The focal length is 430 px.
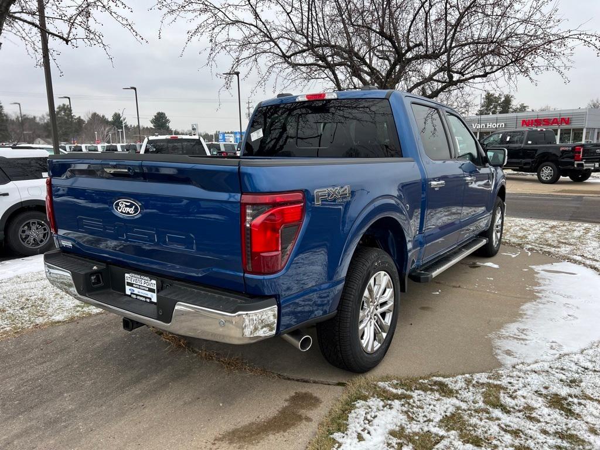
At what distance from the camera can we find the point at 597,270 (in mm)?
5340

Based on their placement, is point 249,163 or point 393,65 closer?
point 249,163

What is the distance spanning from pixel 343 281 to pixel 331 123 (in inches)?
67.9

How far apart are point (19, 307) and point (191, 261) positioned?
124 inches

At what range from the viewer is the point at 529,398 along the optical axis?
2.62 metres

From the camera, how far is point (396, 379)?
9.42 ft

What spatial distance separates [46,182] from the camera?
117 inches

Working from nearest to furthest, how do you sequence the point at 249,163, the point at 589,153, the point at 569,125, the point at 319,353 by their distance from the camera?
the point at 249,163, the point at 319,353, the point at 589,153, the point at 569,125

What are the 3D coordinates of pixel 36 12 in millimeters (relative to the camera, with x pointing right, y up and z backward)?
(-3151, 2541, -5117)

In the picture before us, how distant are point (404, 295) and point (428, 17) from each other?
647cm

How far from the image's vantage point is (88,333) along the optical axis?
3.80 meters

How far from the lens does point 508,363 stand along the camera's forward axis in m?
3.09

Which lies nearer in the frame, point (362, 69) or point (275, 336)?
point (275, 336)

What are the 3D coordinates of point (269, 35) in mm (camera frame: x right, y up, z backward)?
(-635, 3916, -8836)

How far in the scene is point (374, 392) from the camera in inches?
106

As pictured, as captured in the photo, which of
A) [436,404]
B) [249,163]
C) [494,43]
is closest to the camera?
[249,163]

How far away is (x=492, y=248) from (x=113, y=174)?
17.1 ft

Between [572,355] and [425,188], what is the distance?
1637 millimetres

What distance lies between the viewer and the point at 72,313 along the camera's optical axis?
4262mm

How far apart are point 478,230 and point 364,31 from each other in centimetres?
567

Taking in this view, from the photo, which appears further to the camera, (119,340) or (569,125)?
(569,125)

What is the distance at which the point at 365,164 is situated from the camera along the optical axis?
2.80 m

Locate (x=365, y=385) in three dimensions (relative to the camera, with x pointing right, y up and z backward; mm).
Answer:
(426, -1046, -2791)
